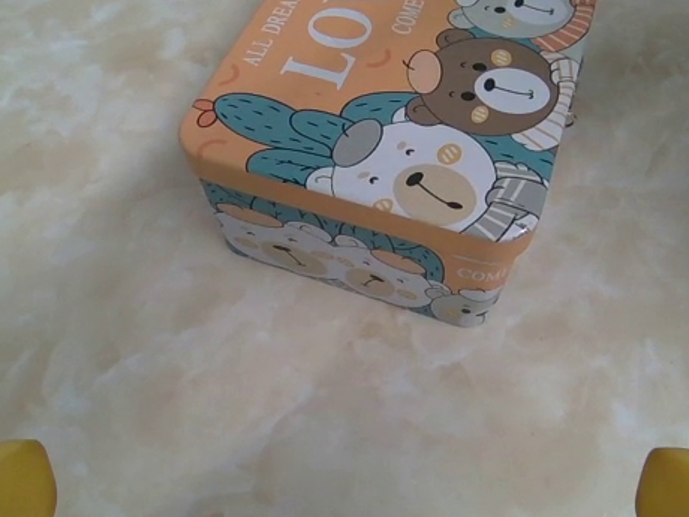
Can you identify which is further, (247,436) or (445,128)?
(247,436)

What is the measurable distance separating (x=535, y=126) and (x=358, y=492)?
5.70 inches

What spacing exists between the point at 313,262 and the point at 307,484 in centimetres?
8.6

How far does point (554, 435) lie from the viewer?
0.22m

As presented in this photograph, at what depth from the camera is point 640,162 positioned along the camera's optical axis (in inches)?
11.15

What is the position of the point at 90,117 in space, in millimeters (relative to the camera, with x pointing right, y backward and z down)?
(-136, -314, -76)

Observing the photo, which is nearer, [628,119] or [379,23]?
[379,23]

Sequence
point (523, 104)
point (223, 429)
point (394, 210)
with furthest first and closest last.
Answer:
point (223, 429), point (523, 104), point (394, 210)

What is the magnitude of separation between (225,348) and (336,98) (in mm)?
111

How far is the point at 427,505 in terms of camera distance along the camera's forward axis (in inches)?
8.35

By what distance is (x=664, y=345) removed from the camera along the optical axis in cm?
23.7

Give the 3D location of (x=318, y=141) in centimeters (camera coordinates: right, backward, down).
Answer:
(-0.9, -20.4, -4.0)

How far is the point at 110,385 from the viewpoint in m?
0.24

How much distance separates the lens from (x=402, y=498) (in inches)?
8.41

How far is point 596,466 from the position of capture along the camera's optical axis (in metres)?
0.22

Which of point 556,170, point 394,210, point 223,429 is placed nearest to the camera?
point 394,210

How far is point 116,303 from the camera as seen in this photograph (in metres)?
0.26

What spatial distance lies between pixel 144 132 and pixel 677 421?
0.28m

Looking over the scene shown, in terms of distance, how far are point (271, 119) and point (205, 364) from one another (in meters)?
0.10

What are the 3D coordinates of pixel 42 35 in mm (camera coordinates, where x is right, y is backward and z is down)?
(-182, -350, -134)

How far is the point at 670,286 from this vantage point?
0.25 metres

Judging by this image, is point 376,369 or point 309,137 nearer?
point 309,137

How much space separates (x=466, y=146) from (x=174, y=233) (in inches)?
5.69
